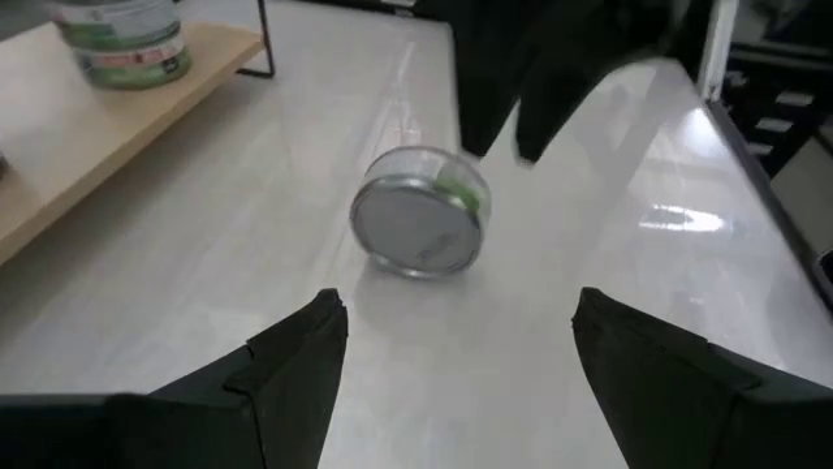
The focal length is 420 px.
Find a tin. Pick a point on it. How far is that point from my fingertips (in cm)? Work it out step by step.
Where the fingertips would meet: at (459, 312), depth ~ 11.0 cm
Tin: at (423, 228), depth ~ 25.5 cm
Ahead = object depth - fingertip depth = 25.5 - 11.0 = 14.5 cm
Right of the fingertips ~ -0.8 cm
Down from the fingertips ~ -2.5 cm
Distance = sqrt(ahead**2 + right**2 + down**2) = sqrt(14.5**2 + (-0.8)**2 + (-2.5)**2) = 14.7 cm
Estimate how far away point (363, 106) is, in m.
0.453
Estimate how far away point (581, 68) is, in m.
0.204
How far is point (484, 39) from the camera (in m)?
0.159
